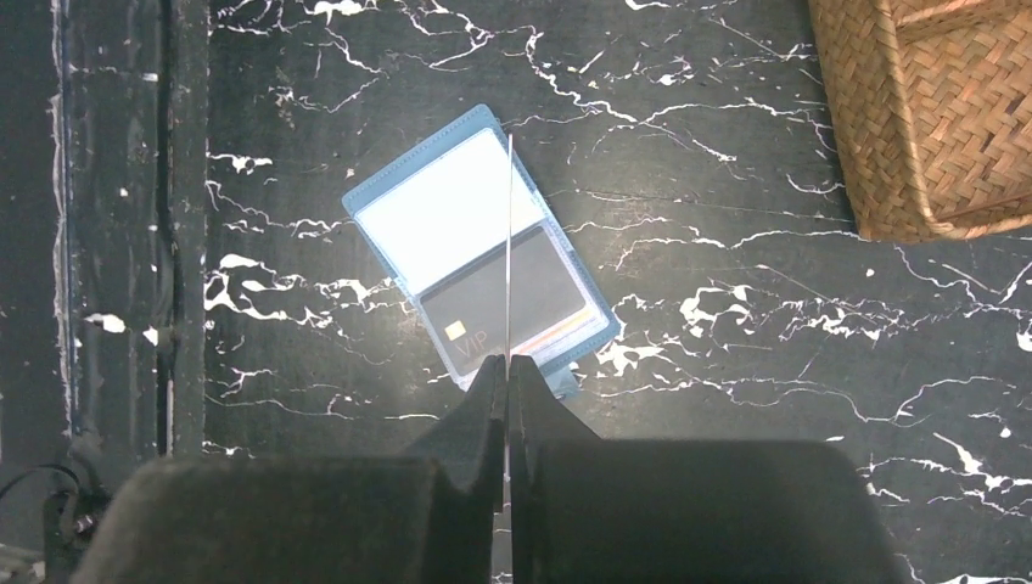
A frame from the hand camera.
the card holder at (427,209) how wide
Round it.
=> 10 cm.
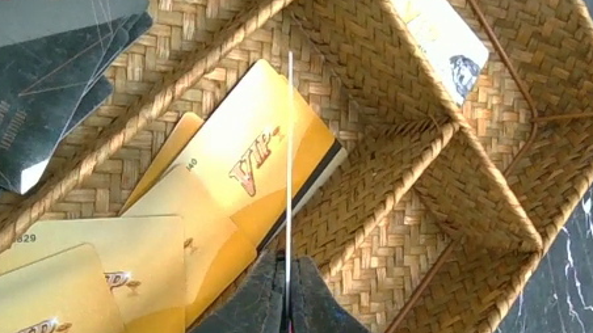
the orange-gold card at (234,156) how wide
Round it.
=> 6 cm.
